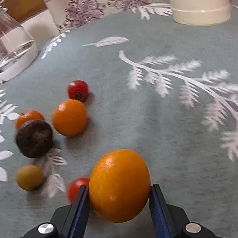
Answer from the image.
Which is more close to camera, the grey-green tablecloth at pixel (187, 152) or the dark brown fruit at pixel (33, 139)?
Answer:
the grey-green tablecloth
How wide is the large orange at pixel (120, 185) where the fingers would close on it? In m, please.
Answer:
0.035m
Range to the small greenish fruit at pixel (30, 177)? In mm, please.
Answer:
175mm
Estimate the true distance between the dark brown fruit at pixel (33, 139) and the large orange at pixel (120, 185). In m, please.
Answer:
0.131m
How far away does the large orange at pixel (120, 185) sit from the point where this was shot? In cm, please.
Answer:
10.4cm
